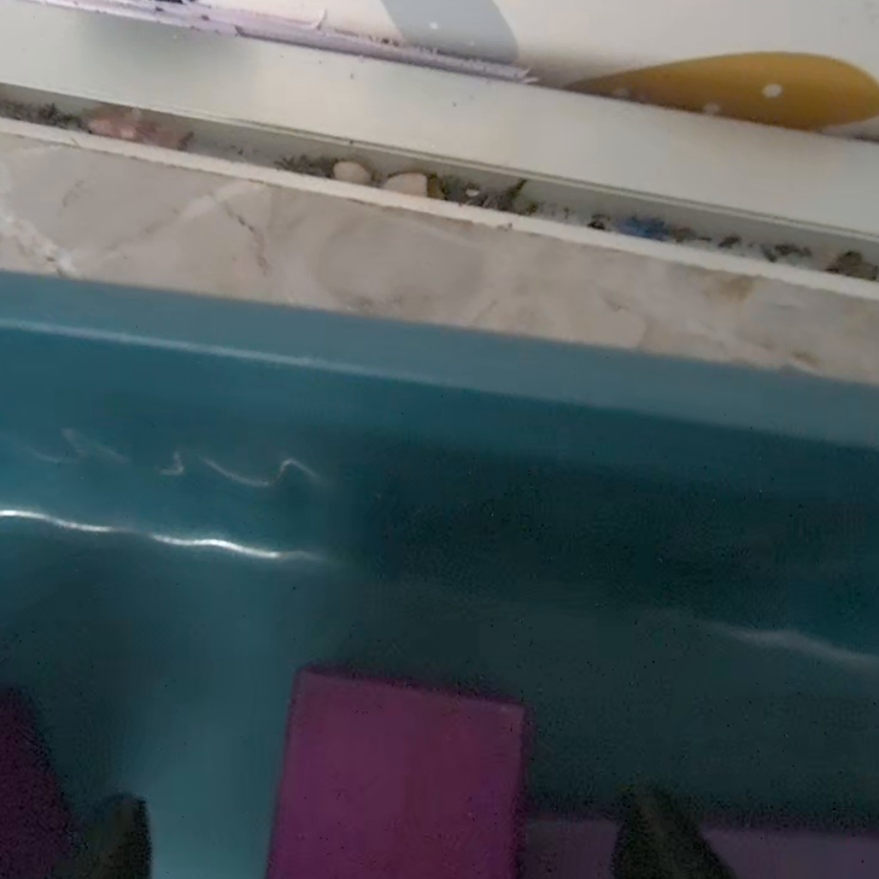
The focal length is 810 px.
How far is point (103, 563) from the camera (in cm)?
13.4
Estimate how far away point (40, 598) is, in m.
0.13
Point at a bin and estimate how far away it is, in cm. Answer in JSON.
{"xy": [498, 406], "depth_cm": 7.9}
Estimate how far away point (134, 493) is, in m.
0.13
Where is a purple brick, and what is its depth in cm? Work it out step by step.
Position in the image: (391, 825)
Opposite edges: (275, 810), (518, 846)
Size in pixels = sqrt((518 - 275)^2 + (846 - 810)^2) = 246 px
Physical size ≈ 3.0 cm
Depth = focal length * physical size / size in pixels = 810 * 3.0 / 246 = 9.9 cm
